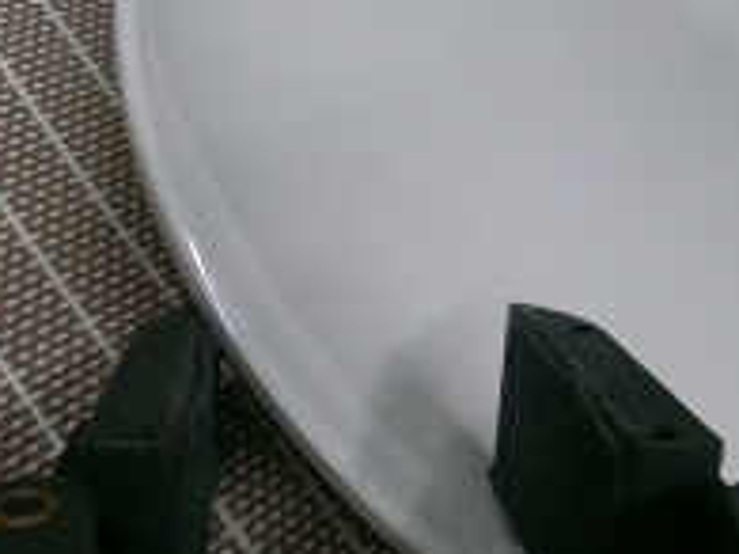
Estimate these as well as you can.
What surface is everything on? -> A brown woven mat with pale stripes
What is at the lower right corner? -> A dark gripper jaw
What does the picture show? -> A robot gripper's two dark jaws straddle the rim of a plain white plate resting on a brown woven mat with pale lines.
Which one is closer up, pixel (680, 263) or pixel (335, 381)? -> pixel (335, 381)
